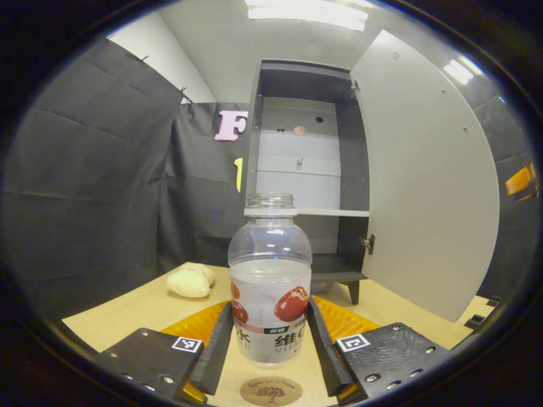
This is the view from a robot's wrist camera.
Relative to the camera, pixel (281, 172) sits at a depth of 77 centimeters.
Of the pair pixel (126, 204) and pixel (163, 260), the one farther out is pixel (163, 260).
As the crow flies, pixel (281, 172) to pixel (173, 148) is 108 centimeters.
